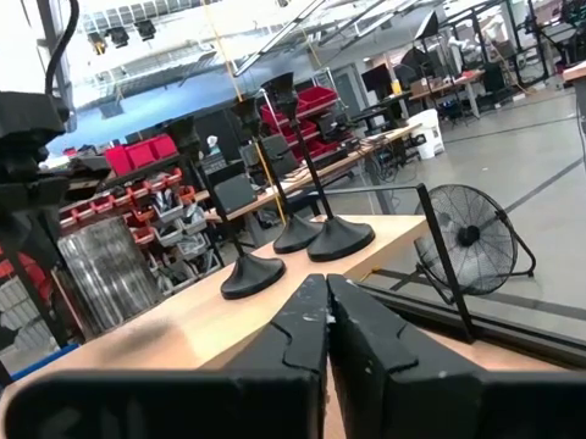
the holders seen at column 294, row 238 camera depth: 44 cm
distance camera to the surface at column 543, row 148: 377 cm
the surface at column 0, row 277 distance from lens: 240 cm
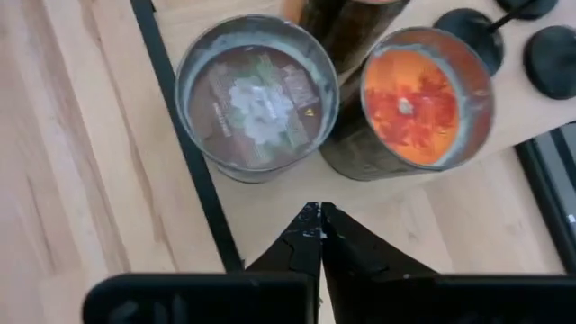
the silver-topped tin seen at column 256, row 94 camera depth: 15 cm
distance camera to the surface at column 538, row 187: 41 cm
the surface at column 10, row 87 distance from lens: 33 cm
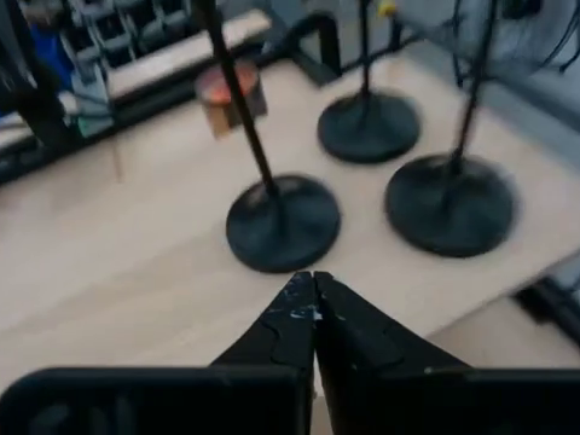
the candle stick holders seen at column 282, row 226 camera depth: 22 cm
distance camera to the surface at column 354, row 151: 25 cm
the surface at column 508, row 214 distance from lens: 20 cm
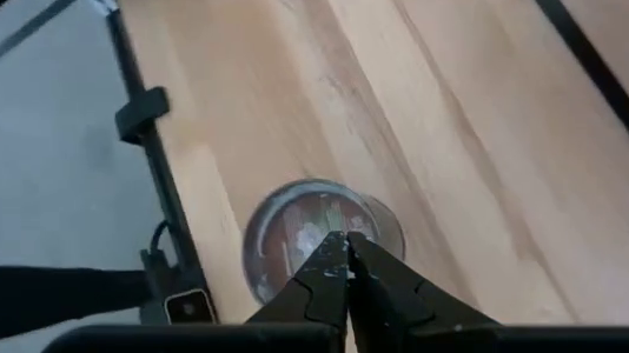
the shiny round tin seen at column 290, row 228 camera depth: 21 cm
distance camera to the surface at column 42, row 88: 152 cm
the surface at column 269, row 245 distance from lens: 21 cm
